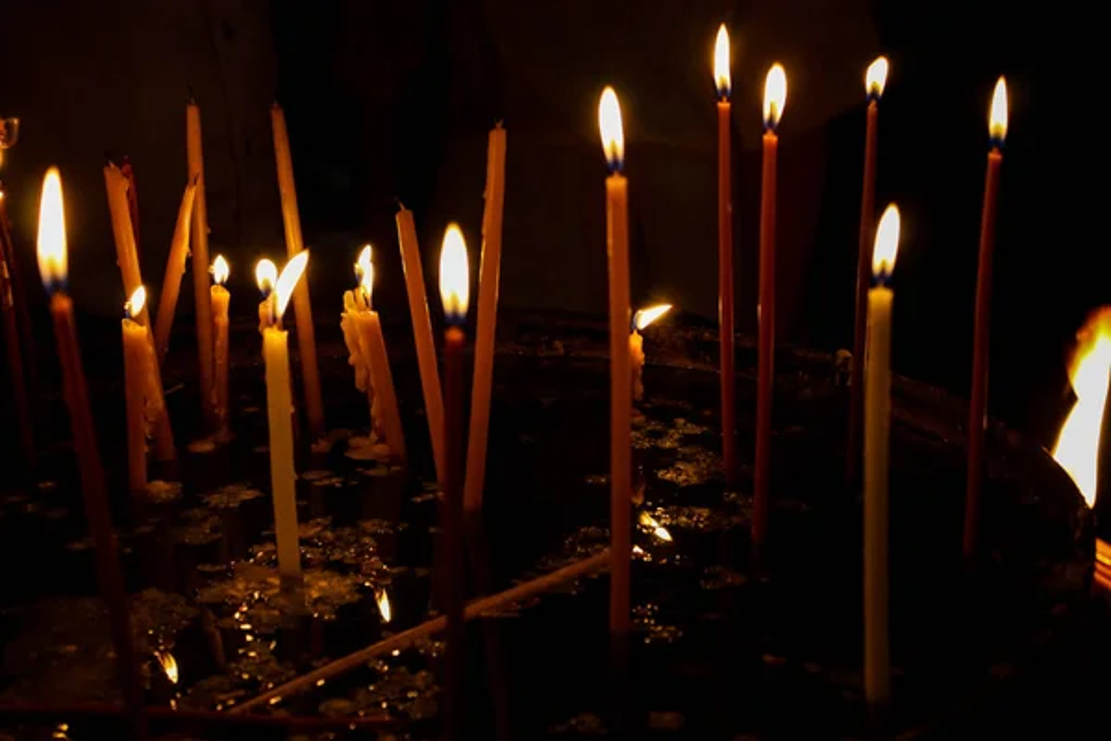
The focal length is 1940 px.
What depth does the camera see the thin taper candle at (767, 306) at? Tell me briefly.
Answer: The camera is 94.8 cm from the thin taper candle at (767, 306).
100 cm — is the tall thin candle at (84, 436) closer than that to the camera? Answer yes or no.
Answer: Yes.
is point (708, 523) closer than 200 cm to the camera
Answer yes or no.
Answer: Yes.
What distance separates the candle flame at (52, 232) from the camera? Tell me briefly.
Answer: 74.8 cm from the camera.
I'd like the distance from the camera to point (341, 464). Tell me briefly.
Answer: 109.1 cm from the camera.
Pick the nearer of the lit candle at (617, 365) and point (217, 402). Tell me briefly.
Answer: The lit candle at (617, 365) is closer.
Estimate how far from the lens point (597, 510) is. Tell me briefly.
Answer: 101.1 cm from the camera.
